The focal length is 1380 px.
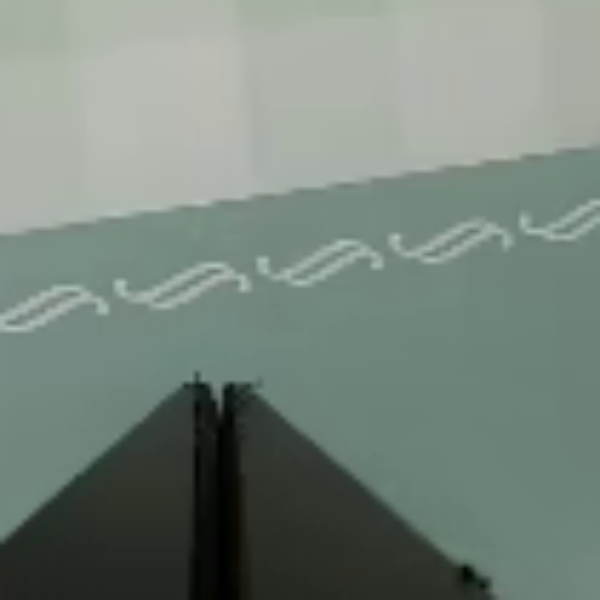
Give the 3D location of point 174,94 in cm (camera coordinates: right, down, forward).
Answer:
(-3.0, -4.9, 32.2)

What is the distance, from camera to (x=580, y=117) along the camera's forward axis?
357 millimetres

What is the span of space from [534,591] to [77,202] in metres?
0.16

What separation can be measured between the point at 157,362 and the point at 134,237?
0.03 metres

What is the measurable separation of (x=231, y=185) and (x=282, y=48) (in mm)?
35

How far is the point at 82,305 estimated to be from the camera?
1.063 ft

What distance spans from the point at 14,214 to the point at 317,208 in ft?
0.24

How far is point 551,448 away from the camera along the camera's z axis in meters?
0.37

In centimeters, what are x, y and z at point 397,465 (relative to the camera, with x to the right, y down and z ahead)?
(2.5, 4.3, 35.8)

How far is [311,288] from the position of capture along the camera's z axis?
342 mm

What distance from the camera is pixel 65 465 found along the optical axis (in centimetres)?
32.9

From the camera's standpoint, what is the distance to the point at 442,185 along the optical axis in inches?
13.72

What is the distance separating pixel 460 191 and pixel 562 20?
0.05 meters

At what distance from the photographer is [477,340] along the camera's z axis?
35.9 cm

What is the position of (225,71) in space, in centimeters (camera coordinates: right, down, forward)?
(-1.8, -5.5, 32.5)

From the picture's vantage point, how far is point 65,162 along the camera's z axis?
0.32 metres

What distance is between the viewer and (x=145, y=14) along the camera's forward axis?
1.038 ft

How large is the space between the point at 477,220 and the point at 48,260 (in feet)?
0.36
